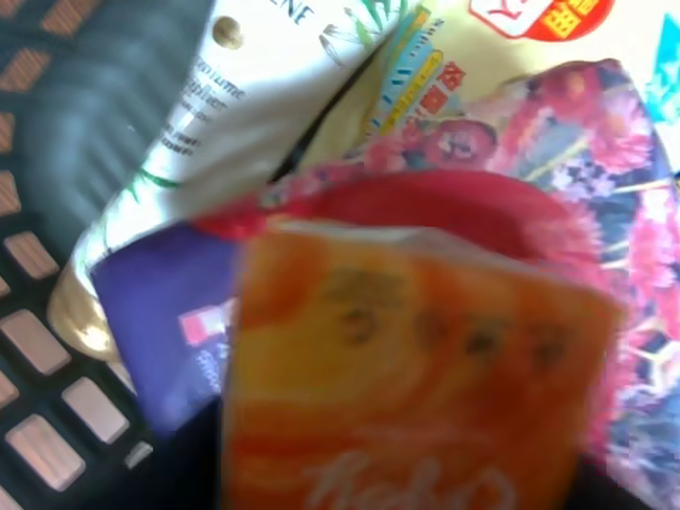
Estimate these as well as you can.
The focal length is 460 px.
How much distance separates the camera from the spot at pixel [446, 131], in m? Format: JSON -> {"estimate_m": 0.087}
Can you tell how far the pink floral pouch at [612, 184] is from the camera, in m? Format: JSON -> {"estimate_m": 0.080}
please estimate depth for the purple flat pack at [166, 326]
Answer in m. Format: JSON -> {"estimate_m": 0.097}
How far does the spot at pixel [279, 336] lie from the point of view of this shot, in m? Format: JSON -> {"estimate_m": 0.062}
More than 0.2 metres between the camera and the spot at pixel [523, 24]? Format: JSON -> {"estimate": false}
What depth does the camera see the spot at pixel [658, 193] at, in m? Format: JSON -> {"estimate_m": 0.080}
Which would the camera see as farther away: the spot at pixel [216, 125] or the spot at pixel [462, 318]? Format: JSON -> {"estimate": "spot at pixel [216, 125]"}
